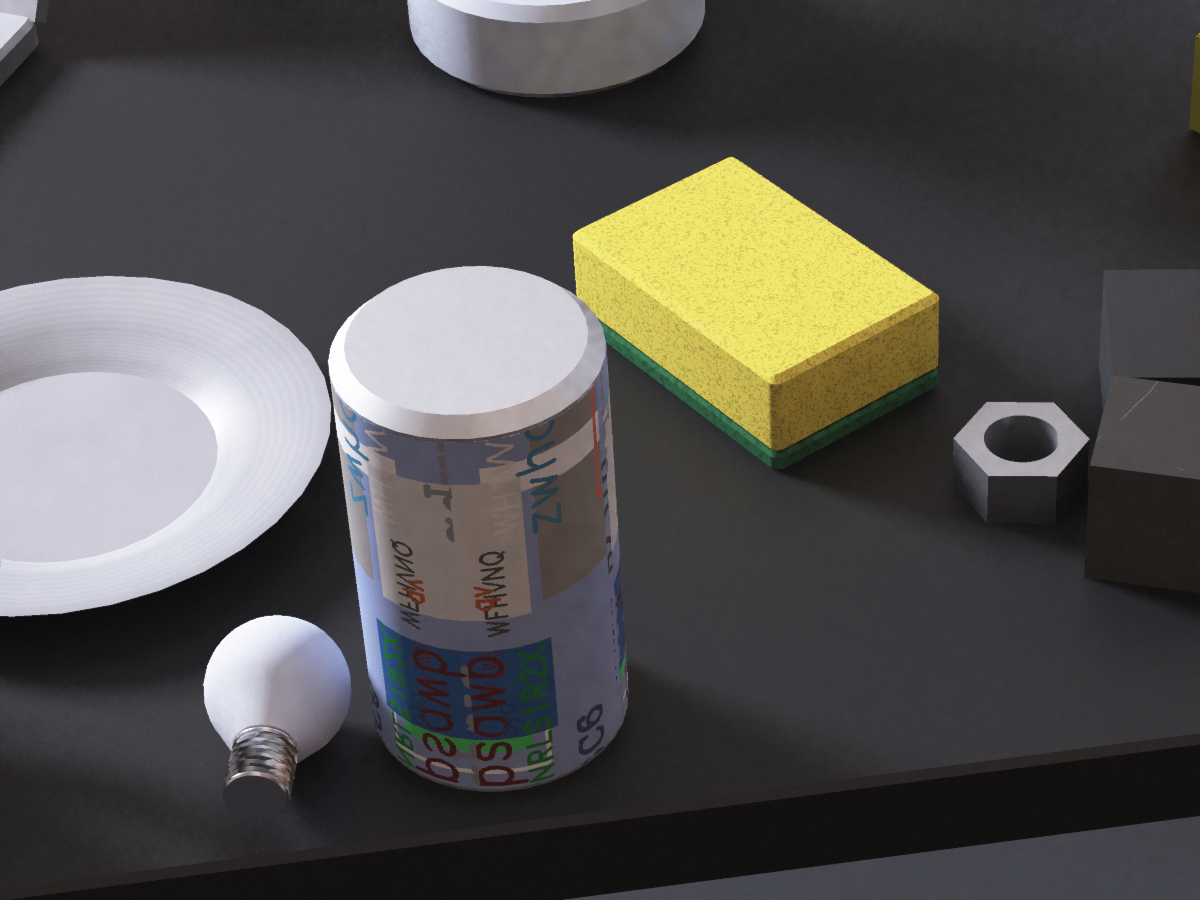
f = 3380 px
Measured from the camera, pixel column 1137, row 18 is 44.1 inches away.
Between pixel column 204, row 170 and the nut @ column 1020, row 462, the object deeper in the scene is pixel column 204, row 170.
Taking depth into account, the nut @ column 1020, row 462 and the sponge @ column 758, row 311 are 3.4 inches apart.
